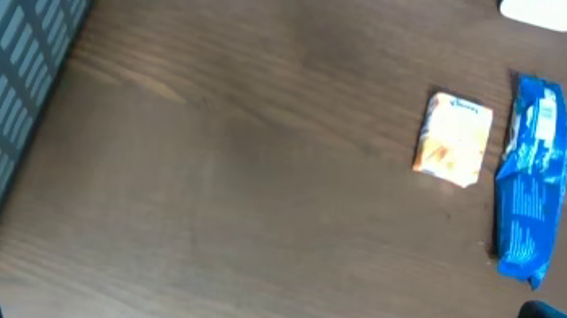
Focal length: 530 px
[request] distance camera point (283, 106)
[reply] I'd say 48.9 cm.
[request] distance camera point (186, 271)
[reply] About 44.1 cm from the camera.
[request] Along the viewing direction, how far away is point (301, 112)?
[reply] It's roughly 49.0 cm from the lens.
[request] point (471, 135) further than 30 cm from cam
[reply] yes
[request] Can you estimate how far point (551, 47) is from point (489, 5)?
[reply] Around 7.6 cm.
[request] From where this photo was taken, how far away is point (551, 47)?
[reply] The camera is 55.1 cm from point (551, 47).
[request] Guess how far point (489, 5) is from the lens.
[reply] I'd estimate 55.1 cm.
